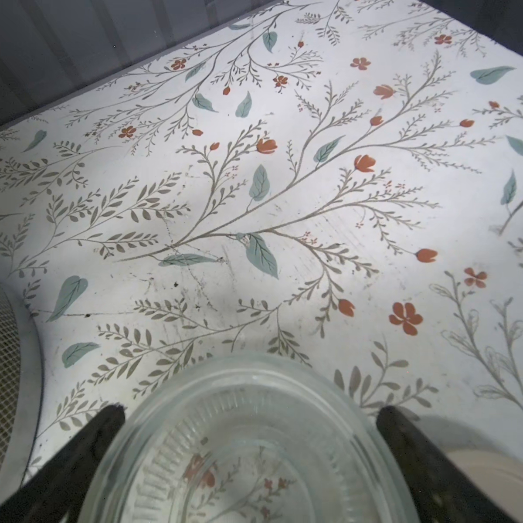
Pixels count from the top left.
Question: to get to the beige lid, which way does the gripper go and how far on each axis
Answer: 10.2 centimeters right / 3.7 centimeters down / 0.2 centimeters forward.

